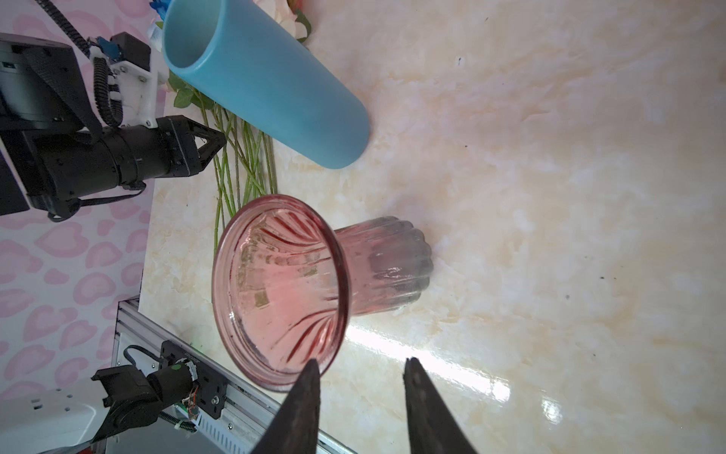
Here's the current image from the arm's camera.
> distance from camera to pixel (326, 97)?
25.9 centimeters
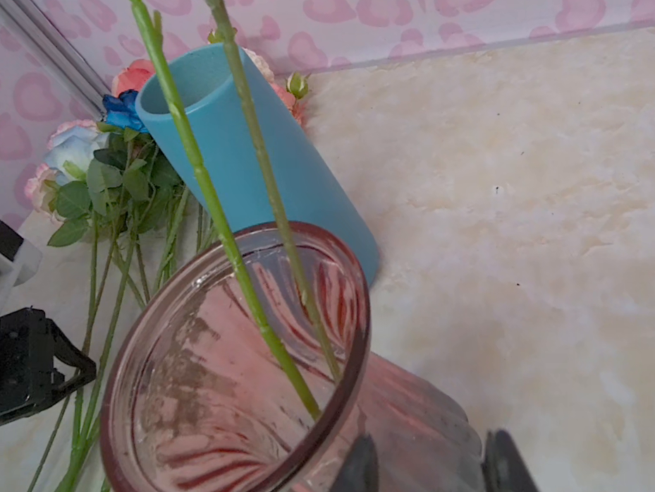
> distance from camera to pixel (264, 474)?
14.7 centimeters
